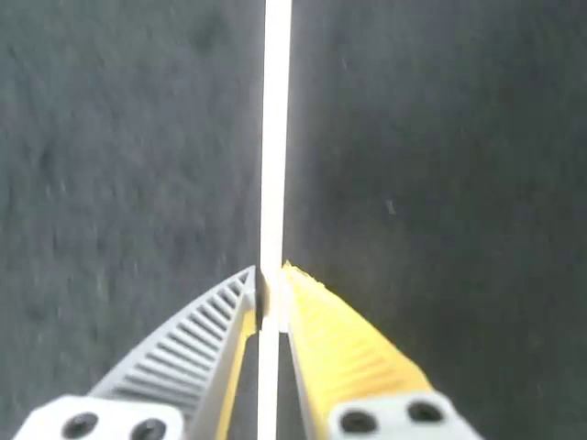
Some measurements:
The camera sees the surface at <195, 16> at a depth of fourteen centimetres.
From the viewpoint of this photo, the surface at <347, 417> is seven centimetres away.
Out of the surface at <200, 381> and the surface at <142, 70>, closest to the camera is the surface at <200, 381>.
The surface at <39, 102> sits fifteen centimetres from the camera.
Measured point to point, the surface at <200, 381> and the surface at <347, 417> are three centimetres apart.
